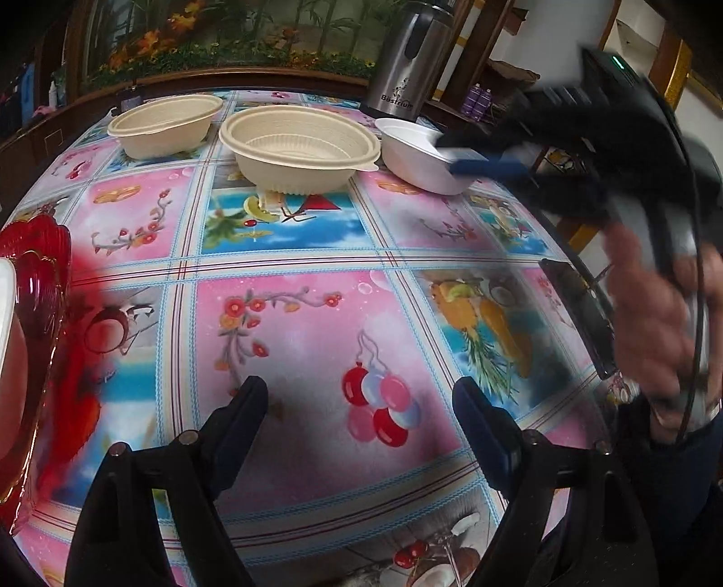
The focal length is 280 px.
The Euclidean distance from the spot at (x=221, y=431) to the table @ (x=289, y=270) measures eleven centimetres.
Along the camera's viewing axis, the spot at (x=516, y=265) is twenty-six centimetres out.
Measured from the camera, the farther of the table @ (x=289, y=270) and the white bowl @ (x=418, y=153) is the white bowl.
